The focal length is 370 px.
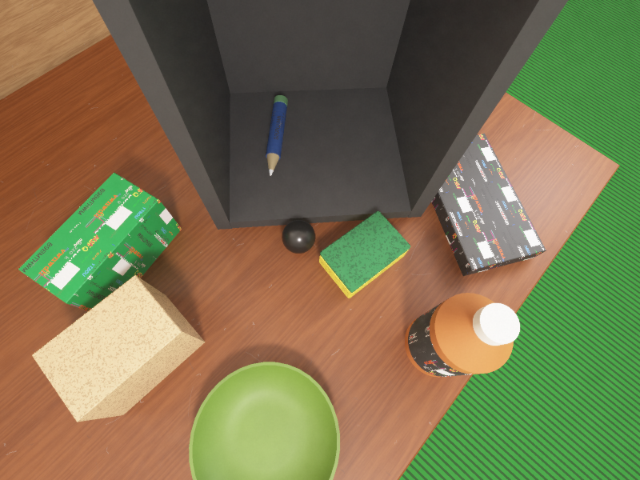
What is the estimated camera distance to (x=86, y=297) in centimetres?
35.7

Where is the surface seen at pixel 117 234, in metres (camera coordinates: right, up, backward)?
(-0.202, 0.006, -0.363)

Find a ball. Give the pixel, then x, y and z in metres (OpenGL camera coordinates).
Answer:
(298,237), at (-0.024, 0.003, -0.411)

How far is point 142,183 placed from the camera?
0.47m

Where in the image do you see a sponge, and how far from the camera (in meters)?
(363, 254), 0.412 meters

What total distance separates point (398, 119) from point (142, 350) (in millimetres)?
395

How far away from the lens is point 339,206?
1.479ft

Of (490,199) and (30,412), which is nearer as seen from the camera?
(30,412)

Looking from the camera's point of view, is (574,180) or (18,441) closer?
(18,441)

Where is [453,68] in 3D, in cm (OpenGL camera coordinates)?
(11.5, 14.8, -31.5)

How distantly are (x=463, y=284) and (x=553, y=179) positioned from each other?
0.21 meters

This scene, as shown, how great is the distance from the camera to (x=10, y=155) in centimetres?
47.9

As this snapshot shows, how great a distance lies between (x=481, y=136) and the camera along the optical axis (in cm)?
48.9

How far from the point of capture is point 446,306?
31.7 cm

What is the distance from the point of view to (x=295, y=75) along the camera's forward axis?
19.37 inches

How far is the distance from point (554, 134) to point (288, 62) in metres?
0.39

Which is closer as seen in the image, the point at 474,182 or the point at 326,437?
the point at 326,437

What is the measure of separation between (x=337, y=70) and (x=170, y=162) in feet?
0.84

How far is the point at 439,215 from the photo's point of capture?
464 mm

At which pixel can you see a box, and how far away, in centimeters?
(484,214), 44.5 centimeters
